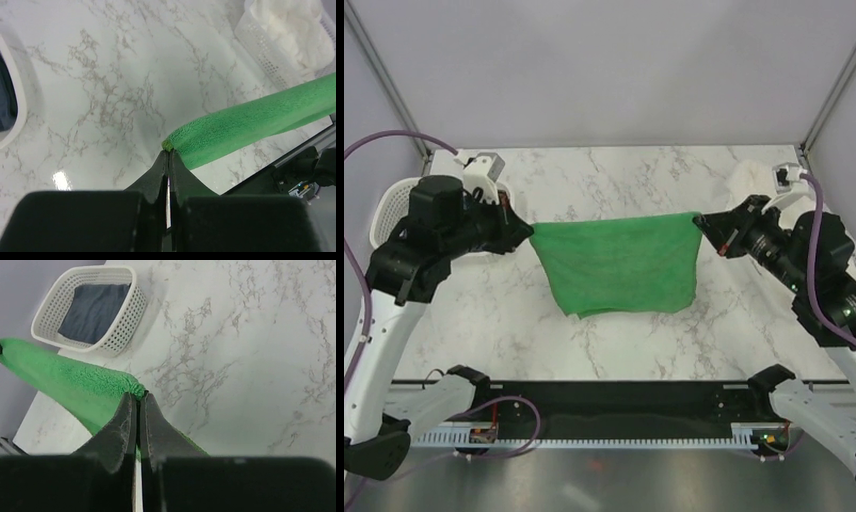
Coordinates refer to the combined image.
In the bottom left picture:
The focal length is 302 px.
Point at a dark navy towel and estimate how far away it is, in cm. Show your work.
Pixel: (93, 311)
Endpoints: (80, 341), (104, 284)
Span in the image = √((104 - 80)² + (341 - 284)²) = 62 px
Physical span ≈ 17.7 cm
Depth = focal length · physical span / span in the image = 302 · 17.7 / 62 = 86.2 cm
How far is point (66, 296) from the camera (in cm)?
91.5
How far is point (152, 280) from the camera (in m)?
0.786
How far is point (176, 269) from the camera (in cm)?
74.7
